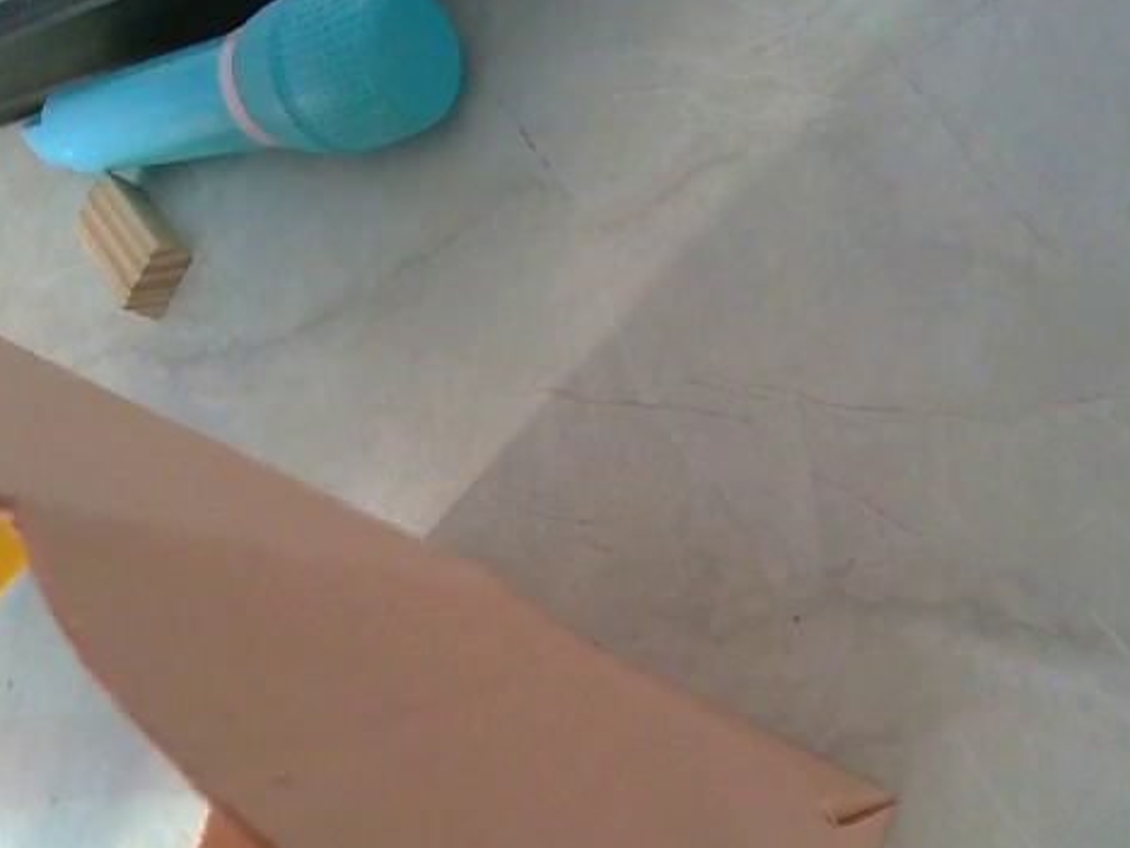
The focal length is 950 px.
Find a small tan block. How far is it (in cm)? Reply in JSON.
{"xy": [138, 250], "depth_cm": 34.7}
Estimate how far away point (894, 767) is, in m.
0.191
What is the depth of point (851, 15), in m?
0.214
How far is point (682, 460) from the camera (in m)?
0.226
